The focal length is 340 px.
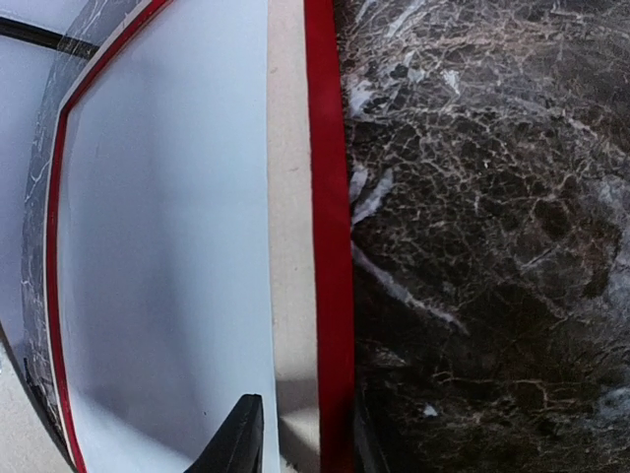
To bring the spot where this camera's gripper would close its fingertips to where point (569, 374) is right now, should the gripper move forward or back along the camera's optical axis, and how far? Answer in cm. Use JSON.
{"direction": "back", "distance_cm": 3.1}

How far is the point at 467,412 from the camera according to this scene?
78 mm

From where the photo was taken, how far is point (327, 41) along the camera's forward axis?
0.102 meters

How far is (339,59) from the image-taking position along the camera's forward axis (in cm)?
10.7

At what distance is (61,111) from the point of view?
297mm

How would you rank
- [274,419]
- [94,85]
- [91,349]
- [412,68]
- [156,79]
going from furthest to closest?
[94,85] → [91,349] → [156,79] → [274,419] → [412,68]

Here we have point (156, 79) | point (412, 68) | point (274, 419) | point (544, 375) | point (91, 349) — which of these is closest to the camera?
point (544, 375)

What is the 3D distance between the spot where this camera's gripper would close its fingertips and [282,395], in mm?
11

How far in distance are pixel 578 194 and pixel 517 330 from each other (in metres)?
0.038

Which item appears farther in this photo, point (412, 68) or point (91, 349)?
point (91, 349)

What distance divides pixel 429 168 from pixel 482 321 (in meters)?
0.044

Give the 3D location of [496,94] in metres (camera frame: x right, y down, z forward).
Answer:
(0.052, -0.039, 0.077)

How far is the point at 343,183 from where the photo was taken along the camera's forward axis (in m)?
0.099

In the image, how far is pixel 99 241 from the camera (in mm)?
212

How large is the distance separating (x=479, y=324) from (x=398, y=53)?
84mm

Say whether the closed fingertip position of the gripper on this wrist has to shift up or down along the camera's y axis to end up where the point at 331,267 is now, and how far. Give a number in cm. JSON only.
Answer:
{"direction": "up", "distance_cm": 4.4}

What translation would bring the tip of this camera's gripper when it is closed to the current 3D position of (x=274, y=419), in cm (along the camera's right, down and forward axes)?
(-1.2, 1.5, 1.9)

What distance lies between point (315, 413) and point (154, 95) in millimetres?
187

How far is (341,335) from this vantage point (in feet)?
0.297

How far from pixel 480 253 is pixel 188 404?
0.473 feet

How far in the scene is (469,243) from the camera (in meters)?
0.082

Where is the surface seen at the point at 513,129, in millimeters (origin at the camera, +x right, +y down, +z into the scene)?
(55, -28, 75)

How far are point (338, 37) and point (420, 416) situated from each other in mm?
128

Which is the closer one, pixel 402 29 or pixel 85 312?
pixel 402 29

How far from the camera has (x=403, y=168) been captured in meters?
0.093

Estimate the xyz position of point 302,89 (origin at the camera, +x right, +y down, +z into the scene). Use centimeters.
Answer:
(-0.1, -4.3, 9.2)

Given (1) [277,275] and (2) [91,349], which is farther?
(2) [91,349]
